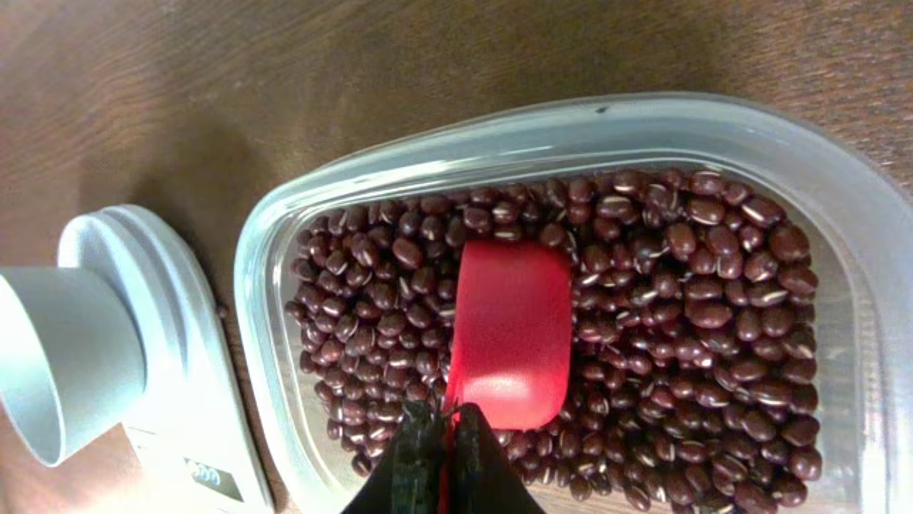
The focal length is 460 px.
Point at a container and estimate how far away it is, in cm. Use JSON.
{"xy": [671, 129], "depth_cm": 7.3}
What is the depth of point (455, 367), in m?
0.110
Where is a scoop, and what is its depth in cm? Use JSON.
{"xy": [511, 327], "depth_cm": 11.0}
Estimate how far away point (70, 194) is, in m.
0.386
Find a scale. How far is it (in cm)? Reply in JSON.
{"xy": [186, 423], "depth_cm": 30.3}
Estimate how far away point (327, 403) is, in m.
0.152
